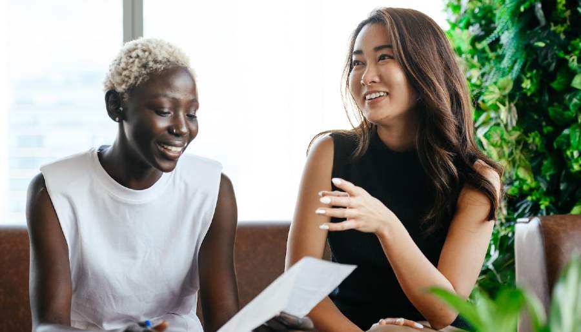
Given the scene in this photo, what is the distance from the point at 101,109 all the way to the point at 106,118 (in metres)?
0.06

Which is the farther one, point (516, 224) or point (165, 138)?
point (516, 224)

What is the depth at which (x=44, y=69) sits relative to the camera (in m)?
3.23

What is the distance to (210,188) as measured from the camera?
5.45 ft

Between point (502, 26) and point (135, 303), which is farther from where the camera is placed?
point (502, 26)

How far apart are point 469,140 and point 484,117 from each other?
104 cm

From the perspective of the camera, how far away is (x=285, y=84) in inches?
134

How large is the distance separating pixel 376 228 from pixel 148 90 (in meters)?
0.58

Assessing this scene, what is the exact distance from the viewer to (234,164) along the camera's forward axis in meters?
3.39

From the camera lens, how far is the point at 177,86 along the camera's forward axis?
1496mm

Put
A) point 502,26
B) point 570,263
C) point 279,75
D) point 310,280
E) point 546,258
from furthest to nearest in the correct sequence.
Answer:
point 279,75 → point 502,26 → point 546,258 → point 310,280 → point 570,263

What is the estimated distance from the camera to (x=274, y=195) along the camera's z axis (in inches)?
136

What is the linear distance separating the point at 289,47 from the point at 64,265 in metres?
2.13

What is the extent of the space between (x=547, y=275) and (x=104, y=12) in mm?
2340

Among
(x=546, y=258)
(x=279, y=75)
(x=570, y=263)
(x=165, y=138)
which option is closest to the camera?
(x=570, y=263)

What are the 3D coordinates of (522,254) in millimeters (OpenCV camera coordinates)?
(654, 251, 1914)

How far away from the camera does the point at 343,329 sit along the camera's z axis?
1.66 m

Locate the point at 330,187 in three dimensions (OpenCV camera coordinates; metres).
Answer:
(0.11, 0.06, 1.83)

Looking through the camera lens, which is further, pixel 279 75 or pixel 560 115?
pixel 279 75

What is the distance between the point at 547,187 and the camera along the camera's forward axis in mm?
2670

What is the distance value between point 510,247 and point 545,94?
0.64 meters

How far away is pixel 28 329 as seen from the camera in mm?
2189

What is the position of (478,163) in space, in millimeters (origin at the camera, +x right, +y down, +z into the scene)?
(508, -7, 1841)
